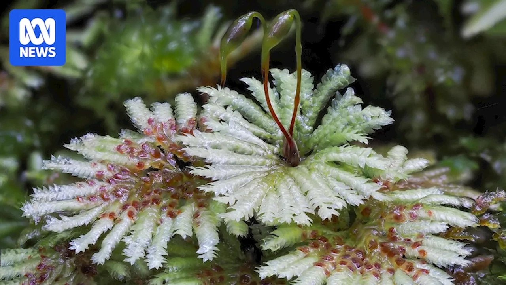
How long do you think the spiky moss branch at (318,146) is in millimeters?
~19 mm.
